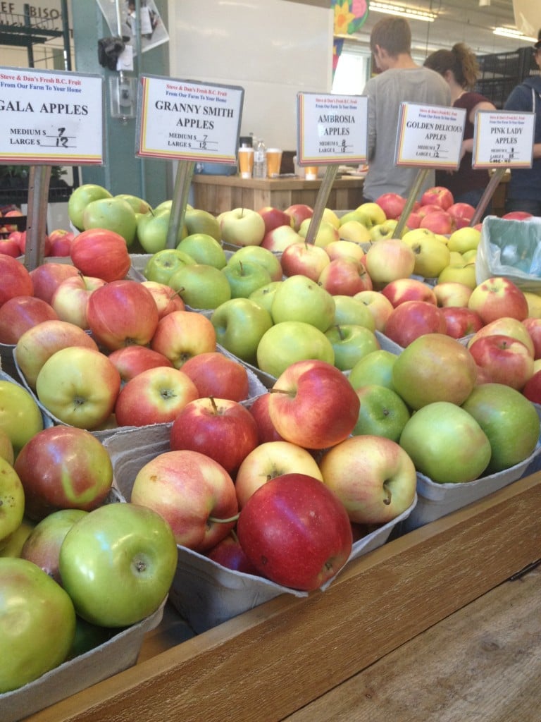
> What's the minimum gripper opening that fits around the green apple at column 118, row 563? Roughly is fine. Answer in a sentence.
To fit around the green apple at column 118, row 563, the fingers should spread 8 centimeters.
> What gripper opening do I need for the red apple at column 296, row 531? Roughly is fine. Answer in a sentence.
Side to side, the width of the red apple at column 296, row 531 is about 8 centimeters.
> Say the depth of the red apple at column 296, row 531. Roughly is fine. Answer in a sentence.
The distance between the lens and the red apple at column 296, row 531 is 65 centimeters.
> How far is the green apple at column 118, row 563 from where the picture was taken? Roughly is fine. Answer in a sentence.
Seen from the camera, the green apple at column 118, row 563 lies at a depth of 61 centimeters.
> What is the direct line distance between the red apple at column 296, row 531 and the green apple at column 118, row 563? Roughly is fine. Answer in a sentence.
The 3D distance between the red apple at column 296, row 531 and the green apple at column 118, row 563 comes to 12 centimeters.
